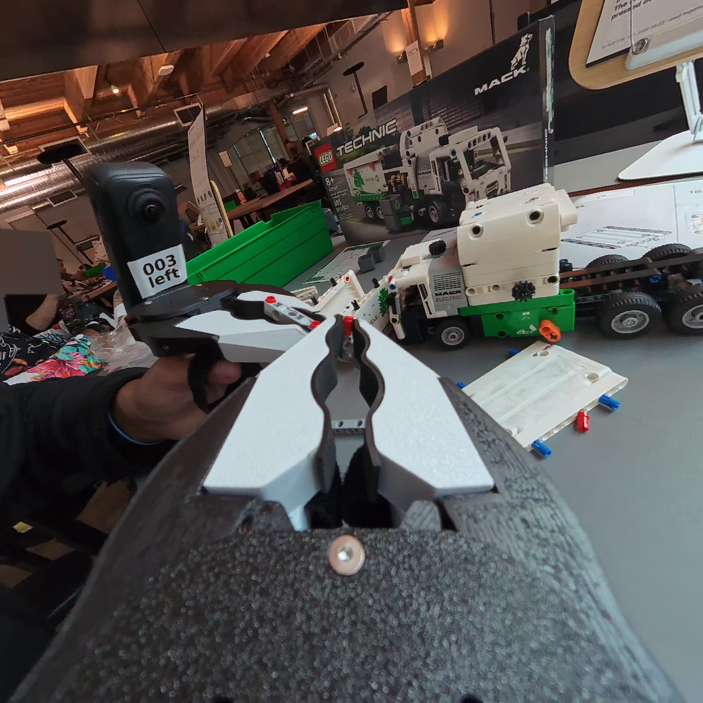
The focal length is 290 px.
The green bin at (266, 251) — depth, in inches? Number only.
21.2
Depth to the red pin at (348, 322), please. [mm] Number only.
136
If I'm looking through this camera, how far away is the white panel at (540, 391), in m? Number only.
0.183
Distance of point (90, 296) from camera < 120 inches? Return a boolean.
true
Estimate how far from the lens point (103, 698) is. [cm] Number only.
3.6
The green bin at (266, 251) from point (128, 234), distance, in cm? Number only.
37.1
